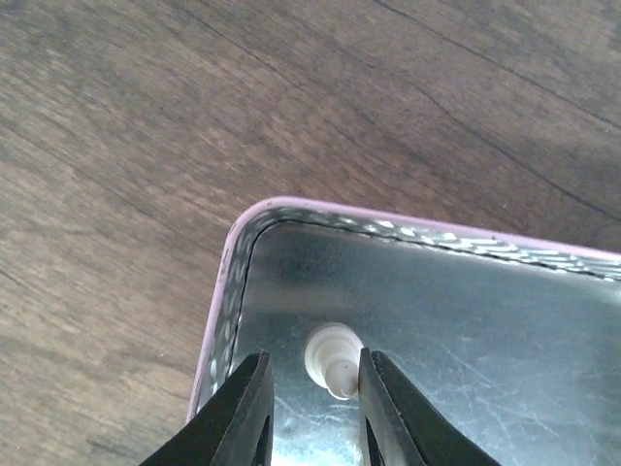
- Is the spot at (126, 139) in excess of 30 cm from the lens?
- No
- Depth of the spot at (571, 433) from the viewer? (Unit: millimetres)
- 130 mm
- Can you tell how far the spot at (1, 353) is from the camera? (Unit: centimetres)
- 12.9 cm
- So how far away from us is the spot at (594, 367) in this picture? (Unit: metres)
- 0.132 m
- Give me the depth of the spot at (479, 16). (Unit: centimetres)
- 14.4 cm
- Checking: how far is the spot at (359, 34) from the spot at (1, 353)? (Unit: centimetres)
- 17.1 cm
